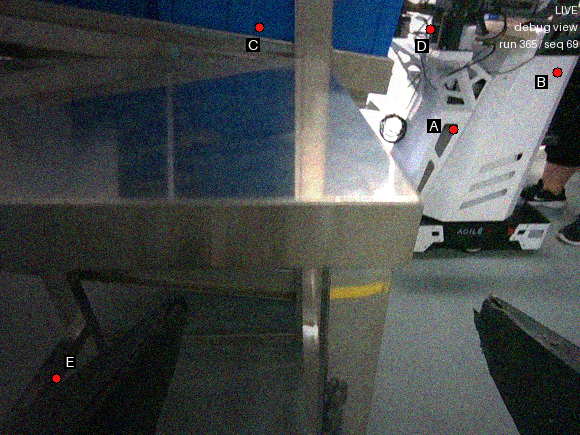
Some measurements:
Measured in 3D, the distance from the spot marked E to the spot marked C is 0.85 m.
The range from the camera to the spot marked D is 1.26 m.
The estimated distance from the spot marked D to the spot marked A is 0.36 m.
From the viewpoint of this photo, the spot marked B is 1.18 m away.
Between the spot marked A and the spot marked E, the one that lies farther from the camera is the spot marked A.
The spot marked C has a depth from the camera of 0.70 m.
